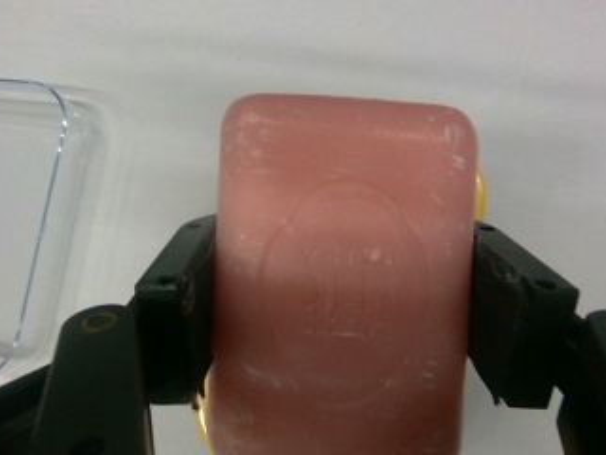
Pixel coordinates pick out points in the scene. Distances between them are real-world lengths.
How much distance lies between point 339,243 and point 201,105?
16.0 cm

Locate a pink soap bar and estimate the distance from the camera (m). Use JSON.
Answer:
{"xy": [345, 275], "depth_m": 0.071}

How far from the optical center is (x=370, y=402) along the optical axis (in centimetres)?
7.2

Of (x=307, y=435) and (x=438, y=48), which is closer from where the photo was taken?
(x=307, y=435)

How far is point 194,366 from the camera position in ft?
0.22

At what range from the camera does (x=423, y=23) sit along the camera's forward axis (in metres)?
0.20

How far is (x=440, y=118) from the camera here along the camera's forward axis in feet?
0.25

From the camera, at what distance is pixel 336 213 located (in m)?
0.07

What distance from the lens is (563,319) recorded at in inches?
2.58

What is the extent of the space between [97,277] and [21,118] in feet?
0.32

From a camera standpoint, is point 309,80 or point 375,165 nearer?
point 375,165

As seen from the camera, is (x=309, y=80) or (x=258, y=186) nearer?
(x=258, y=186)

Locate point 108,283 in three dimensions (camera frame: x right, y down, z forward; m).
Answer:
(-0.094, 0.027, 0.196)

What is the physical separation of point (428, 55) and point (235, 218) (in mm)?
167

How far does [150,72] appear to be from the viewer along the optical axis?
212 millimetres

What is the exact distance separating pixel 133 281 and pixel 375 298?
6.14 inches

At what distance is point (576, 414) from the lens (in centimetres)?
6.3

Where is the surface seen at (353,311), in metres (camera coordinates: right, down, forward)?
(0.009, 0.015, 0.072)
